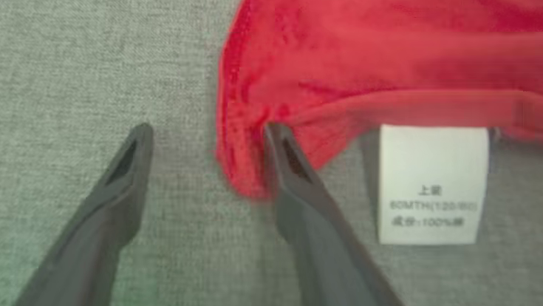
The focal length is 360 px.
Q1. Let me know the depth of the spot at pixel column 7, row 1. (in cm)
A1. 10.9 centimetres.

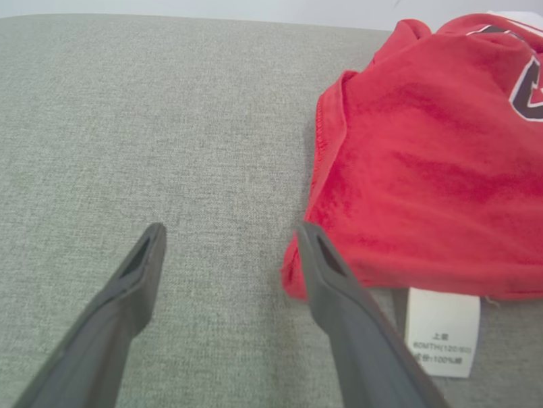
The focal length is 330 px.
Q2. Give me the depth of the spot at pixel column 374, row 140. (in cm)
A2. 17.8 centimetres.

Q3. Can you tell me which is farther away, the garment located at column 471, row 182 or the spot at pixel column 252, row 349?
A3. The garment located at column 471, row 182.

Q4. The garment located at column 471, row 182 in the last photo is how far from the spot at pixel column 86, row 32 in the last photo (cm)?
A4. 34.6 centimetres.

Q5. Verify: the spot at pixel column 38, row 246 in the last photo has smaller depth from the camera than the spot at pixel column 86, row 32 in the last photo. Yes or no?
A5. Yes.

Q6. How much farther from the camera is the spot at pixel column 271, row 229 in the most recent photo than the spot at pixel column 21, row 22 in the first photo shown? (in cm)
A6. 5.2 centimetres.

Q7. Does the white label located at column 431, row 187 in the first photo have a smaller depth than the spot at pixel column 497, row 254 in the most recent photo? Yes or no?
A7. Yes.

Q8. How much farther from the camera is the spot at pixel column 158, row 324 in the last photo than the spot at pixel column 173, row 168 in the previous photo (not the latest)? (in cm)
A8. 2.3 centimetres.

